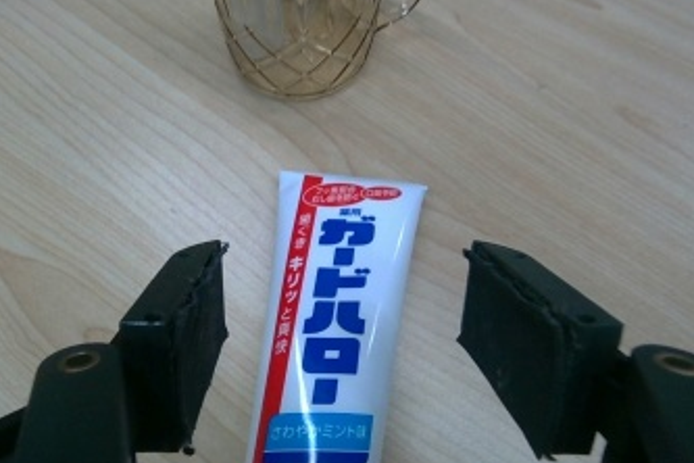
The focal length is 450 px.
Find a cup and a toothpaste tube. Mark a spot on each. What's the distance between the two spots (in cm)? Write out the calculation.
Cup: pixel (299, 34), depth ≈ 18.4 cm
Toothpaste tube: pixel (347, 217), depth ≈ 17.2 cm
Gap across the image ≈ 7.8 cm
Depth gap = 18.4 - 17.2 = 1.2 cm
Distance = √(gap across the image² + depth gap²) = √(7.8² + 1.2²) = 7.9 cm
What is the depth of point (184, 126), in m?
0.21
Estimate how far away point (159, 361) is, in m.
0.07
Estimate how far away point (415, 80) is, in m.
0.22
